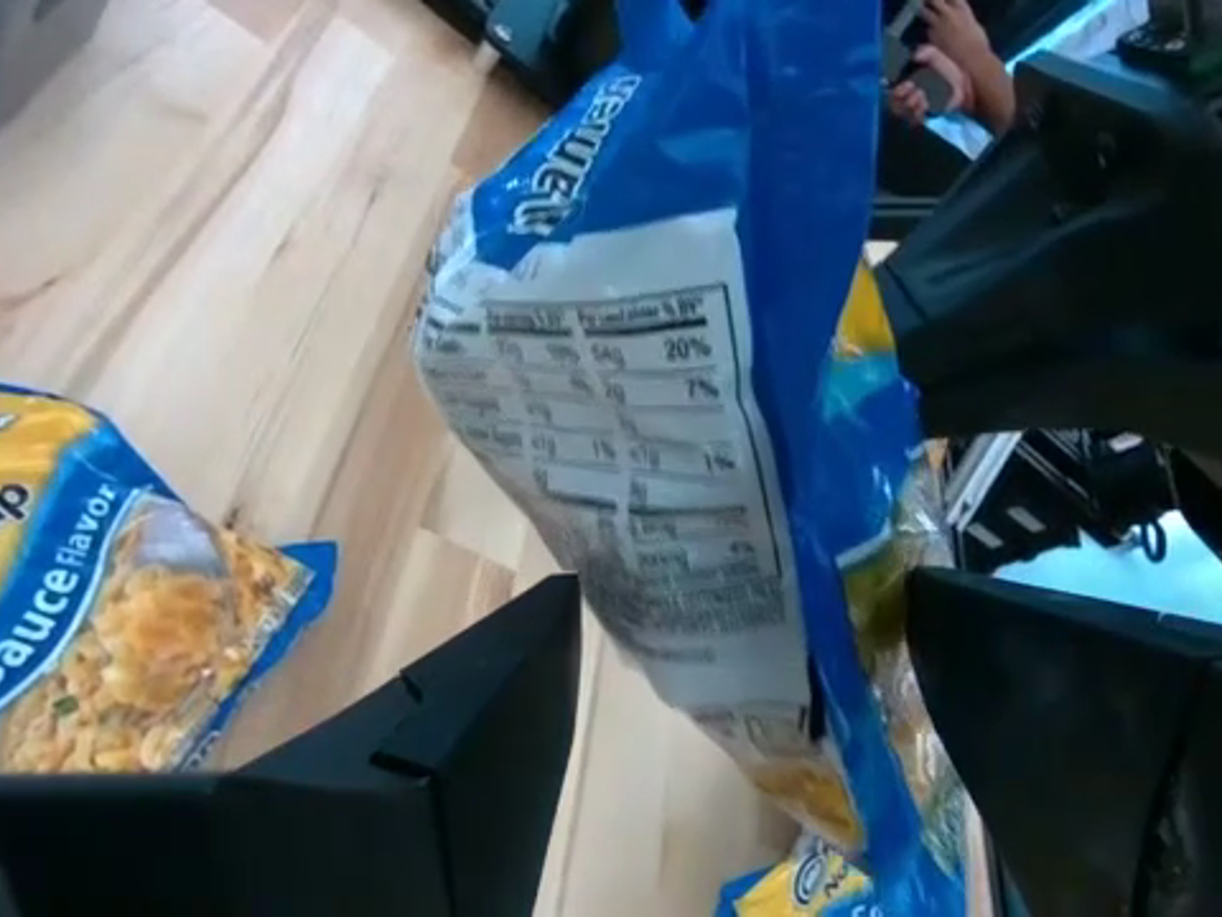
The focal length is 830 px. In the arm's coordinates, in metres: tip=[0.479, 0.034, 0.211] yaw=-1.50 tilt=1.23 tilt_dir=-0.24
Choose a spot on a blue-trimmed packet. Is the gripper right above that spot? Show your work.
Blue-trimmed packet: at (75, 620)
Spot straight below the gripper: (743, 610)
Error right in the picture ≈ -0.067 m
Error up in the picture ≈ 0.047 m
Picture right, in the arm's axes = (cos(yaw), sin(yaw)) = (cos(-1.50), sin(-1.50)) = (0.071, -0.997)
Picture up, in the arm's axes = (-sin(yaw), cos(yaw)) = (0.997, 0.071)
Move = error right · picture right + error up · picture up = -0.067 · (0.071, -0.997) + 0.047 · (0.997, 0.071) = (0.042, 0.070) m
Goal = tip + move = (0.479, 0.034) + (0.042, 0.070) = (0.521, 0.104) m
Length of the move = √(0.042² + 0.070²) = 0.082 m
Lined up (within 0.02 m)? 0.082 ≥ 0.02, so no
